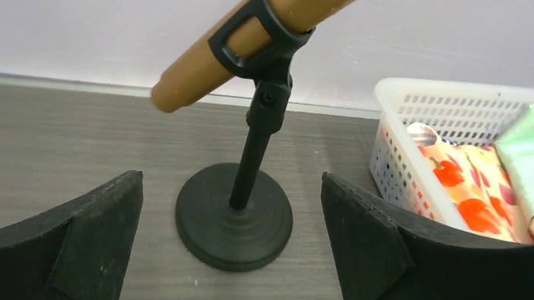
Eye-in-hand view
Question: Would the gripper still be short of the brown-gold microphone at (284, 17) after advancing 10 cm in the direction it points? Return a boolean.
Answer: False

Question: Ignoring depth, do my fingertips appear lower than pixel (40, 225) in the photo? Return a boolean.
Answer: False.

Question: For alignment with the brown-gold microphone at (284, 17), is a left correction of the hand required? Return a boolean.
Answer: False

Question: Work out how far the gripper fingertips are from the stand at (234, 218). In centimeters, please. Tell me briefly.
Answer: The distance from the fingertips to the stand at (234, 218) is 15.6 cm.

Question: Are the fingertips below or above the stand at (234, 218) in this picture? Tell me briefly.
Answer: The fingertips appear above the stand at (234, 218) in the picture.

